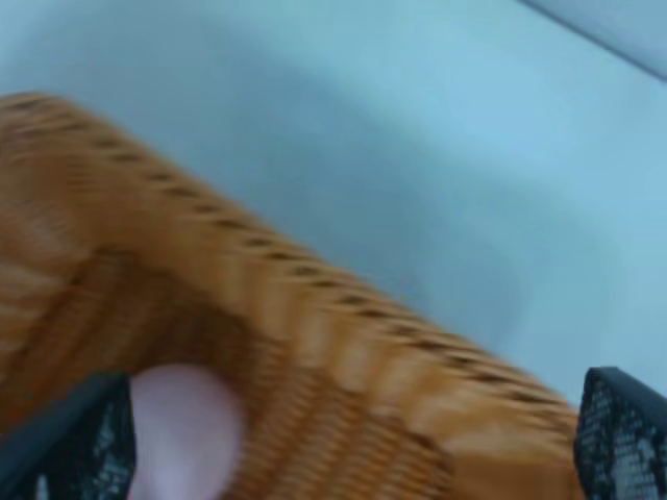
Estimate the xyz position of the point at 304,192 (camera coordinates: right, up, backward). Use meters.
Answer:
(-0.014, 0.033, -0.334)

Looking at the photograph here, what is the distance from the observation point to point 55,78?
1.111 ft

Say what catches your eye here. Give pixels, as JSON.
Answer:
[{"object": "peach", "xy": [189, 431]}]

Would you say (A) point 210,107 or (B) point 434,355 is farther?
(A) point 210,107

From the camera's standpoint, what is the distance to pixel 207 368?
1.037ft

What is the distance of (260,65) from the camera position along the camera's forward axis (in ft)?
1.117

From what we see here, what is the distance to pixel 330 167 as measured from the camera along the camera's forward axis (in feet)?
1.102

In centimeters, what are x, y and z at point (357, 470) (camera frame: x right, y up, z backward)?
(1.3, -10.7, -31.3)

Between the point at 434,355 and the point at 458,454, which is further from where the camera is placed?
the point at 458,454

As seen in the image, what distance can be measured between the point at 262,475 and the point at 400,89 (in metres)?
0.213

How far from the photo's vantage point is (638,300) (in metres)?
0.334

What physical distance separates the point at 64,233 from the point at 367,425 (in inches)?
6.81

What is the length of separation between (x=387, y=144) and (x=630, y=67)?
0.138m

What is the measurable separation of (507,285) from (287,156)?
0.444ft

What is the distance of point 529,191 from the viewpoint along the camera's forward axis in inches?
13.25

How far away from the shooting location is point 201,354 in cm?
31.6

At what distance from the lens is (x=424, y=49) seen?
34.4cm
